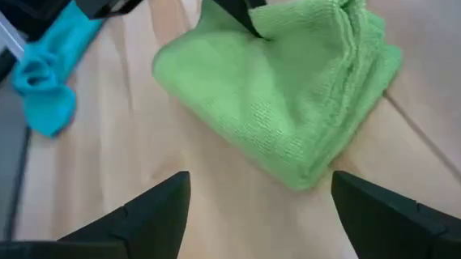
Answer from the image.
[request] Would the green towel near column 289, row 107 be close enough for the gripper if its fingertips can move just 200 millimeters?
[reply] yes
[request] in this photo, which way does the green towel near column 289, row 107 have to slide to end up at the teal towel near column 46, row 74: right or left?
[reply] left
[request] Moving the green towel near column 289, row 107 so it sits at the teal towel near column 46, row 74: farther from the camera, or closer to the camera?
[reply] farther
